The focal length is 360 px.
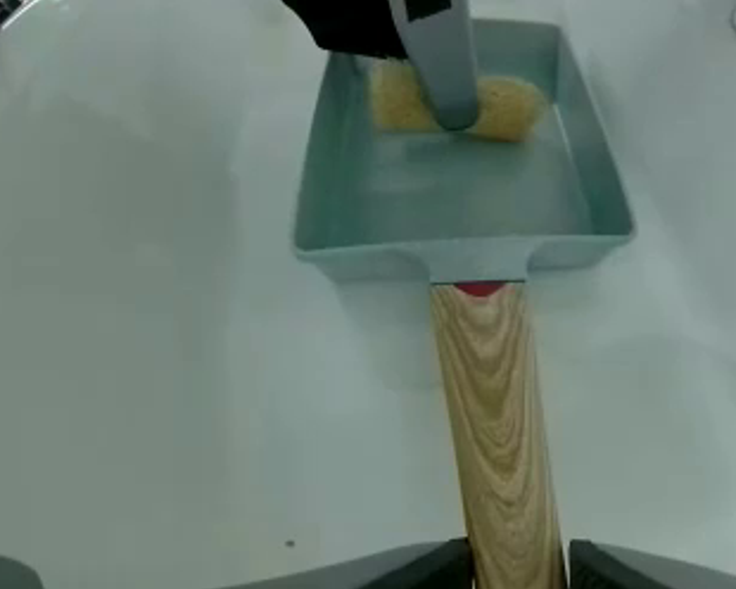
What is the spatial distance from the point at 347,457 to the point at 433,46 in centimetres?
18.6

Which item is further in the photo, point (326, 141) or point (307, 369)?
point (326, 141)

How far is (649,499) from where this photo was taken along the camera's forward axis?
0.108 meters

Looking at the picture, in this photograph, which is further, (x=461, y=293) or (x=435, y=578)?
(x=461, y=293)

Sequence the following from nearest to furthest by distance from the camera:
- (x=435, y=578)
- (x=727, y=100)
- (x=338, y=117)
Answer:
(x=435, y=578) < (x=727, y=100) < (x=338, y=117)

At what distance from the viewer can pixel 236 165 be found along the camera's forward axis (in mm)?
261

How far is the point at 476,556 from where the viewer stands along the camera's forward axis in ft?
0.296

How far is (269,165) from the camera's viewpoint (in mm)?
251

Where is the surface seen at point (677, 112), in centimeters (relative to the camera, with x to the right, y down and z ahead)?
(15.9, -11.5, 14.6)

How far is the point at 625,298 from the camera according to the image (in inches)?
6.07

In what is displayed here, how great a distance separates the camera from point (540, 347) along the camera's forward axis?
15.6cm

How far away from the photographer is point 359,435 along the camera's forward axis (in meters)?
0.157

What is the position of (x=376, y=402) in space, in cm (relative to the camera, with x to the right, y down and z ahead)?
(0.2, 4.8, 16.1)

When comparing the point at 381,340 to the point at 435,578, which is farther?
the point at 381,340

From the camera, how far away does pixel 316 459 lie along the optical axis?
157 mm

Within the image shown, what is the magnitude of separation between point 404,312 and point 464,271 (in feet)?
0.143

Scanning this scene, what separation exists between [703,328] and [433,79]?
0.189 m

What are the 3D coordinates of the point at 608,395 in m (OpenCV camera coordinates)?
(0.110, 0.045, 0.136)

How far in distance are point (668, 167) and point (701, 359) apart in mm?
115

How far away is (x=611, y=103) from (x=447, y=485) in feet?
0.864

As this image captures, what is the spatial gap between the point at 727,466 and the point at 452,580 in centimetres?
14.7

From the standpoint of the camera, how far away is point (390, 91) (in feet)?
0.630

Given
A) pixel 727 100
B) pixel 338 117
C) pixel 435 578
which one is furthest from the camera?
pixel 338 117
